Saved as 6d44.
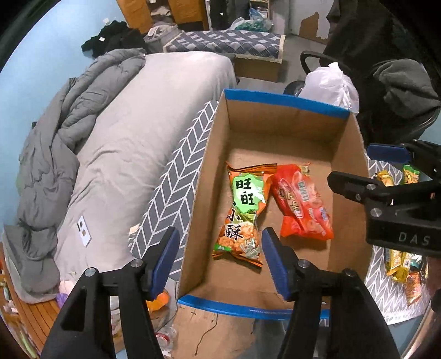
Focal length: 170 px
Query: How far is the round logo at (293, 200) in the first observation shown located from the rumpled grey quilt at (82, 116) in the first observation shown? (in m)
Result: ~1.162 meters.
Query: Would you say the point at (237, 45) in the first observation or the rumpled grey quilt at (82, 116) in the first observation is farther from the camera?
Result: The point at (237, 45) in the first observation.
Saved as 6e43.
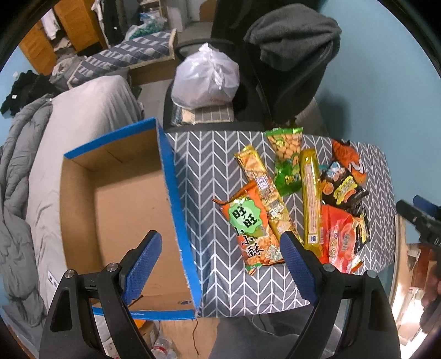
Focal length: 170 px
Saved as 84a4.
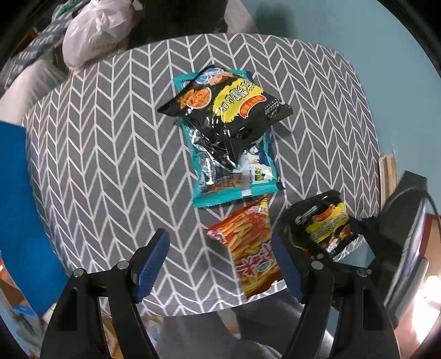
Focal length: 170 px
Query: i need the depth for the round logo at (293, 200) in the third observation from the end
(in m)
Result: ~0.235 meters.
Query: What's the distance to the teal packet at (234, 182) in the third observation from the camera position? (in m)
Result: ~0.163 meters.
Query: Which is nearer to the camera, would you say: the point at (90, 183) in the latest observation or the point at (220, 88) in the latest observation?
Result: The point at (220, 88) in the latest observation.
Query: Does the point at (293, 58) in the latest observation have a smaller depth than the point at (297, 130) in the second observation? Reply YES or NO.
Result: YES.
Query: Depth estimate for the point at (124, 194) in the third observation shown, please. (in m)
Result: ~0.171 meters.
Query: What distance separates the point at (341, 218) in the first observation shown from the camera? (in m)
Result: ~0.220 meters.
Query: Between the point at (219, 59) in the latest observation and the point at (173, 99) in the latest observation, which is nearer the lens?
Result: The point at (173, 99) in the latest observation.
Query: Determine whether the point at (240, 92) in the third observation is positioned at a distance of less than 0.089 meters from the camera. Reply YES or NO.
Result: NO.
